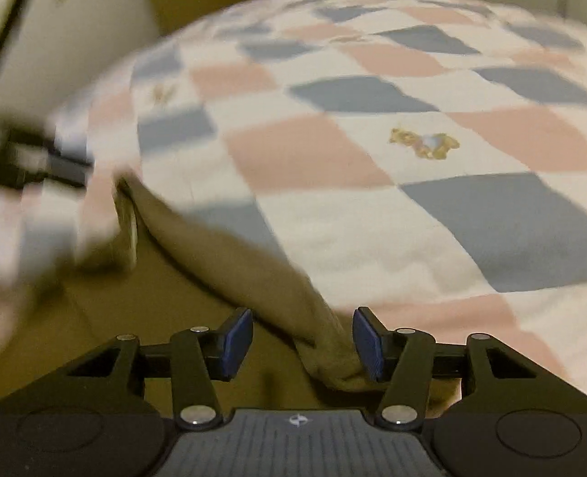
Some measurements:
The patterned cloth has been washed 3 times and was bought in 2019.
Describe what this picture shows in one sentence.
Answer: A black gripper reaches over an olive-brown piece of fabric lying on a white cloth patterned with pink and grey-blue patches, with another dark object blurred at the left edge.
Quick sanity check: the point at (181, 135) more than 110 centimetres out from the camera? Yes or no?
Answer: No.
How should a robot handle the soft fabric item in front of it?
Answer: Pinch gently and lift slowly.
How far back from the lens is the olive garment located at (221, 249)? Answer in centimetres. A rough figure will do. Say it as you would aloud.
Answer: Twenty-five centimetres.
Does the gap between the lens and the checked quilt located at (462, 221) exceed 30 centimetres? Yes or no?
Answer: No.
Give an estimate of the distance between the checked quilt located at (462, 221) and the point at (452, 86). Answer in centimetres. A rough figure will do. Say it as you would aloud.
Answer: Twenty-five centimetres.
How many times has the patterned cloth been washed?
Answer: The patterned cloth has been washed 3 times.
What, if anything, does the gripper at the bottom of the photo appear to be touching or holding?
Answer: It appears to be touching or pinching part of the olive-brown fabric.
